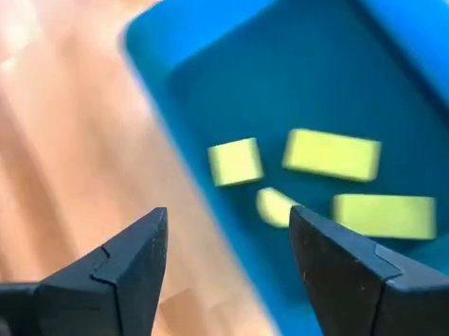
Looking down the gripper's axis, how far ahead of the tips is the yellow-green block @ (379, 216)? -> Around 10 centimeters
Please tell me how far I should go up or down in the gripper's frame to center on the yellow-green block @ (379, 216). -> 5 centimeters down
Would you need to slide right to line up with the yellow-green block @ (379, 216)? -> Yep
